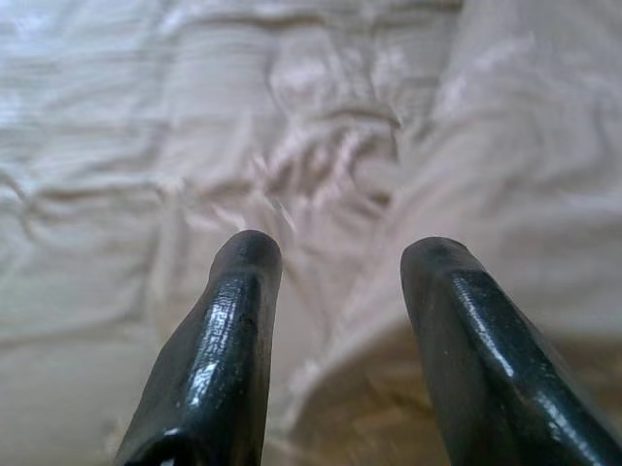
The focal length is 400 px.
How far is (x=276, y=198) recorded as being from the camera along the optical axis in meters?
0.410

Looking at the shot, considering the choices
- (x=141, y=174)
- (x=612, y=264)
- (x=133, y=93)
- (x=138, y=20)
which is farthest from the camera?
(x=138, y=20)

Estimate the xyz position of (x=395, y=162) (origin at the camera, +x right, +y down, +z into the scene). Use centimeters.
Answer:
(9.6, -8.0, 44.4)

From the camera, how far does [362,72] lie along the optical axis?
535 mm

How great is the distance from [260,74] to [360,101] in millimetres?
140

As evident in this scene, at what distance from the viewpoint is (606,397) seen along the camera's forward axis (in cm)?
23.8

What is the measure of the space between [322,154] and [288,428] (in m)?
0.277

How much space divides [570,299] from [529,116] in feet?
0.566

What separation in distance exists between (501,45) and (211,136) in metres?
0.335

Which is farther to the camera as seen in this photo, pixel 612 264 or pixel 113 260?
pixel 113 260

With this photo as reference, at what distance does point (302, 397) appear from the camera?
0.309 meters

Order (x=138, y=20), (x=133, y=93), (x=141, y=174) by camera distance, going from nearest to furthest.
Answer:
(x=141, y=174)
(x=133, y=93)
(x=138, y=20)

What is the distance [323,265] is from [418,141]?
20.8 centimetres

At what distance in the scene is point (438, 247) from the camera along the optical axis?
0.093 meters

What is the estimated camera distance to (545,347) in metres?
0.062

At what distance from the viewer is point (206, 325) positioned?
0.062 m

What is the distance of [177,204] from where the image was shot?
1.321 ft

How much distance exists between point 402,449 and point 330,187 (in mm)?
251

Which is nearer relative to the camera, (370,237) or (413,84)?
(370,237)

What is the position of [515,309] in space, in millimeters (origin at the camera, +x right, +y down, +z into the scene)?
(36, 14, 69)

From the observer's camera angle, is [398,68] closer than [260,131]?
No

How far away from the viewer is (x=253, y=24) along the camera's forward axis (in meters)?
0.577

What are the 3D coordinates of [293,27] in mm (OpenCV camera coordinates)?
(-25, -305, 576)
